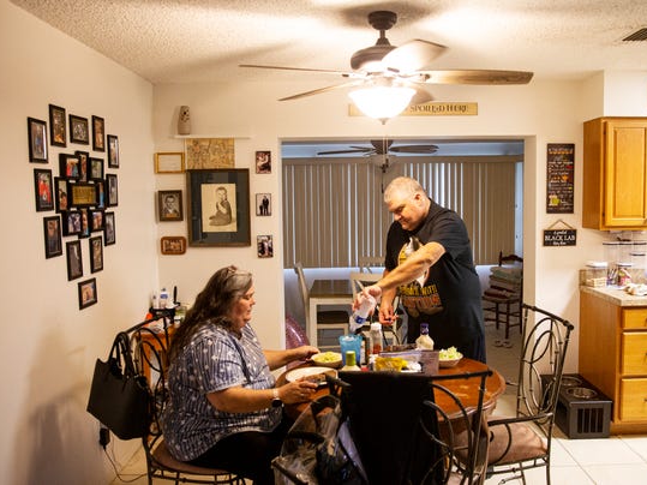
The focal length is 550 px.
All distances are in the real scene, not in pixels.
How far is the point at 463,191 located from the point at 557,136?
3345 mm

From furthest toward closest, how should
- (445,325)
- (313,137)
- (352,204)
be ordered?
(352,204) > (313,137) > (445,325)

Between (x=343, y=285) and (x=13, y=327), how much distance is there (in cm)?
352

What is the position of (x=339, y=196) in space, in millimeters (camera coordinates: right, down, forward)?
(207, -606, 7263)

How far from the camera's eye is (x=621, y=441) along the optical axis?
11.4 feet

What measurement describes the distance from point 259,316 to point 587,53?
273 centimetres

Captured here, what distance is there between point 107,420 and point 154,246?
6.06 feet

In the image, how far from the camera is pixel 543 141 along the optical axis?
392 centimetres

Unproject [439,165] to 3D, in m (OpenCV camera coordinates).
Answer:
(1.54, -1.03, 7.28)

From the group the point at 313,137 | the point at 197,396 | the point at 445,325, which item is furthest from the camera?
the point at 313,137

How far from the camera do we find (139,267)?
3706 millimetres

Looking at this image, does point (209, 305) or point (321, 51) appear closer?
point (209, 305)

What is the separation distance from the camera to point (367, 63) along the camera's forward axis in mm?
2381

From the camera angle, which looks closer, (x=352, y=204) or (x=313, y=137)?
(x=313, y=137)

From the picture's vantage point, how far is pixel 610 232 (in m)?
3.93

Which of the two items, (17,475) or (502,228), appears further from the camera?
(502,228)

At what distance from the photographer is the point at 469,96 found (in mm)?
3910

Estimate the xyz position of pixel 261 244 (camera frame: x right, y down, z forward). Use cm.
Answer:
(-45, 1, 400)

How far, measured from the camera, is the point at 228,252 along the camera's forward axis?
4.03m

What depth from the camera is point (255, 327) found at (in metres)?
4.07

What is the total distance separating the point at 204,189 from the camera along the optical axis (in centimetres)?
399

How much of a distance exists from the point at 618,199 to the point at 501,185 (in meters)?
3.64

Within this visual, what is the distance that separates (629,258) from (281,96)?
2.77 m
